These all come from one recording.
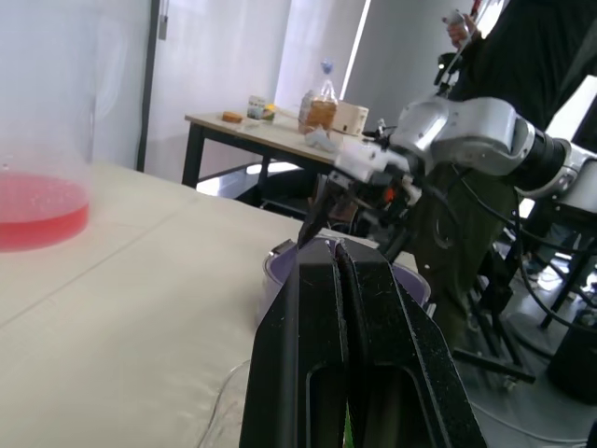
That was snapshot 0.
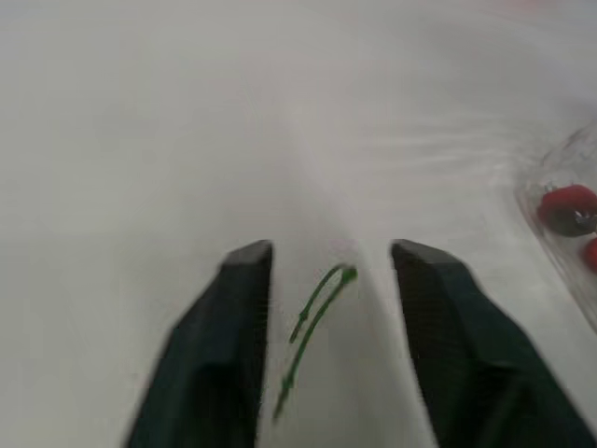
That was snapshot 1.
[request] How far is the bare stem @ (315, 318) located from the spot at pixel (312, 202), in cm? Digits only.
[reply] 5.6
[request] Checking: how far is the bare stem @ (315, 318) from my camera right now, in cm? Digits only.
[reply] 12.1
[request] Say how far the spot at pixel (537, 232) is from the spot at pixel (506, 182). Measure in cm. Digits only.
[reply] 3.7
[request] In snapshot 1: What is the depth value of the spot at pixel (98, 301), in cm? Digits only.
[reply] 10.9
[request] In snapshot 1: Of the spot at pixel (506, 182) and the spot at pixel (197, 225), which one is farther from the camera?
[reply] spot at pixel (506, 182)
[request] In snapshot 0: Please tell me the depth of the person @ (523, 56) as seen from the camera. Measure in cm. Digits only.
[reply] 87.9
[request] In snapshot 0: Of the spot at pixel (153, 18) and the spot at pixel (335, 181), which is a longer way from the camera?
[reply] spot at pixel (153, 18)
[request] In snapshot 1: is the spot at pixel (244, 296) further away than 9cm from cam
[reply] no
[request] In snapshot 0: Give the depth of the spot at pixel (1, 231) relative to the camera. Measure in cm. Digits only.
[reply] 37.7
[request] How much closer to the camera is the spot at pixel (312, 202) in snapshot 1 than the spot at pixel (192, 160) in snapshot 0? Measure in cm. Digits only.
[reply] 105.5
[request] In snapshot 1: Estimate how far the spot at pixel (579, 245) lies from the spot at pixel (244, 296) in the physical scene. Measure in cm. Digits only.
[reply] 23.6
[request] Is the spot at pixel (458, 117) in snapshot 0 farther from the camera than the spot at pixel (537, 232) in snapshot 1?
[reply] yes
